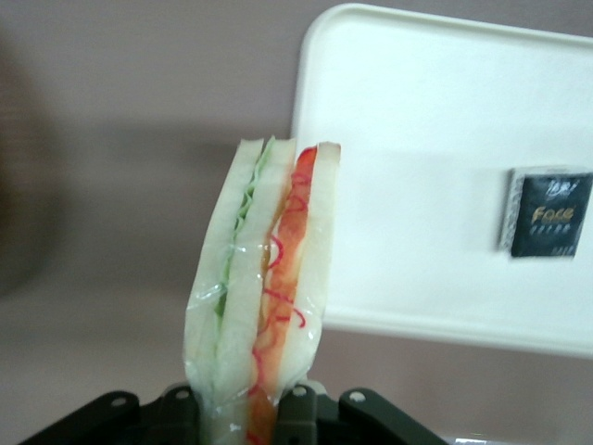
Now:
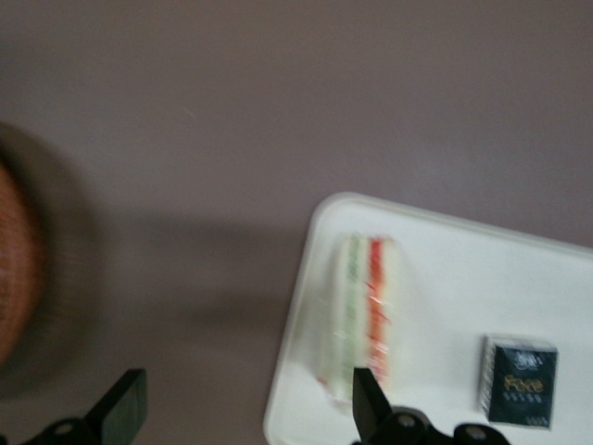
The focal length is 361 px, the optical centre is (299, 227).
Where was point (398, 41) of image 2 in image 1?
out of view
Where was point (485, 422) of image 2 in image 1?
[505, 262]
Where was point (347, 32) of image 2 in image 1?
out of view
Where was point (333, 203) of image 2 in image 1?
[325, 19]
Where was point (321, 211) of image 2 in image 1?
[310, 33]
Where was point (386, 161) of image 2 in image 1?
out of view
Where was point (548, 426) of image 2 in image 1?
[574, 255]
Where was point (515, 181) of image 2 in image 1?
out of view
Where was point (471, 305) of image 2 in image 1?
[496, 134]
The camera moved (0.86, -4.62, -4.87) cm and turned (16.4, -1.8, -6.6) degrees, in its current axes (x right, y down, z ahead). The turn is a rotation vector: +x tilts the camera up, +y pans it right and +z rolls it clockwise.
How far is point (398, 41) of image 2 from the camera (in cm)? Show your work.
Same point in image 1: out of view, so can't triangulate
Estimated depth ≈ 33.3 cm
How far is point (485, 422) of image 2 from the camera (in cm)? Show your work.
Same point in image 1: (505, 262)
Lens distortion: small
With the camera's turn undone = (505, 262) rotated by (-16.4, 1.8, 6.6) degrees = (526, 402)
Disparity in x = 526 − 485 = 41 px
Pixels from centre = 526 − 299 = 227 px
Depth = (focal length × move right − pixels from centre × move ahead) / disparity = (361 × 0.86 − 227 × (-4.87)) / 41 = (310.46 − (-1105.49)) / 41 = 1415.95 / 41 = 34.5 cm
